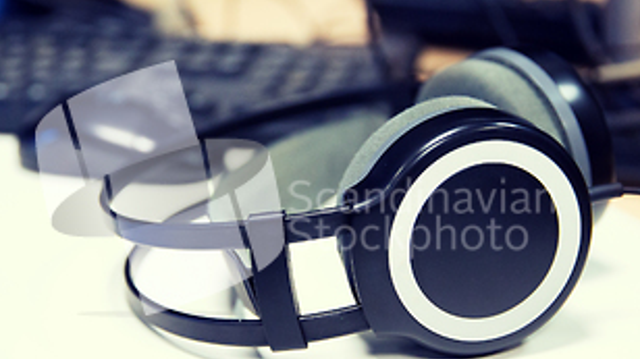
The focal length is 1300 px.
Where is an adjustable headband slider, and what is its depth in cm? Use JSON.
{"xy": [273, 281], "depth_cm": 44.4}
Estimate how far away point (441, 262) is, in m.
0.448
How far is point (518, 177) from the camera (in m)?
0.446
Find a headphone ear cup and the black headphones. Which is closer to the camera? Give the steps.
Headphone ear cup: pixel (520, 100), depth ≈ 49.7 cm
Black headphones: pixel (414, 214), depth ≈ 44.2 cm
Compare the depths: 44.2 < 49.7
Closer to the camera: black headphones
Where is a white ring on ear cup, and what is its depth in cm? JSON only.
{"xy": [549, 279], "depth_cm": 45.9}
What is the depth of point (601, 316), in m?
0.487
